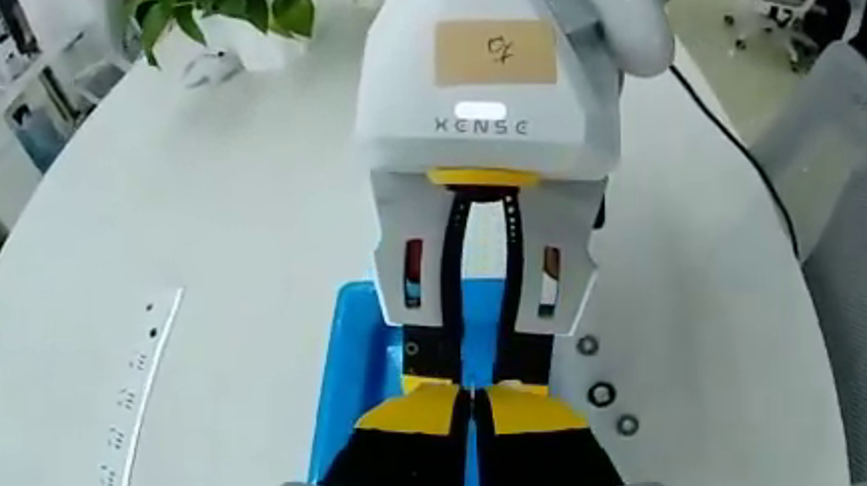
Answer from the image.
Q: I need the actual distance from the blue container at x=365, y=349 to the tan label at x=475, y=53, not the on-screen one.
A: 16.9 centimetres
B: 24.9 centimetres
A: B
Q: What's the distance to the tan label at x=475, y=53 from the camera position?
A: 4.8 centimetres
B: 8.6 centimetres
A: B
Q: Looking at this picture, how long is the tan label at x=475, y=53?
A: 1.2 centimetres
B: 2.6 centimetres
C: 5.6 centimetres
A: B
